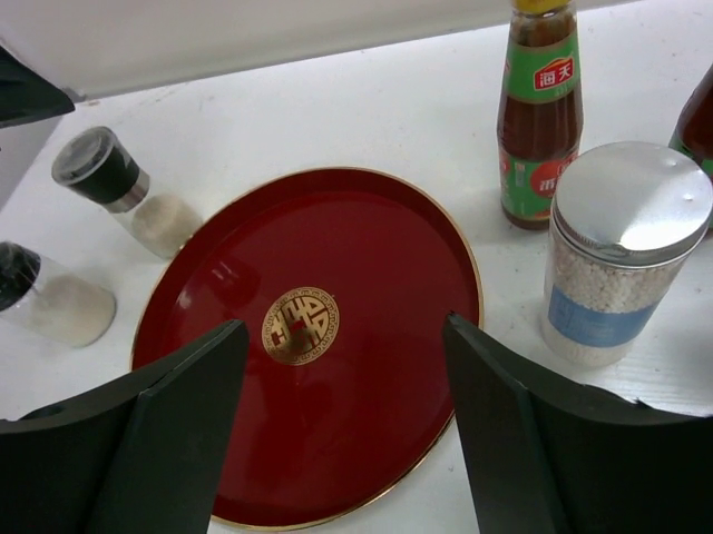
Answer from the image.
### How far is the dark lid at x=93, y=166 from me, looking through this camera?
about 35.5 cm

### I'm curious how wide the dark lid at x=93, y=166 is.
about 6.6 cm

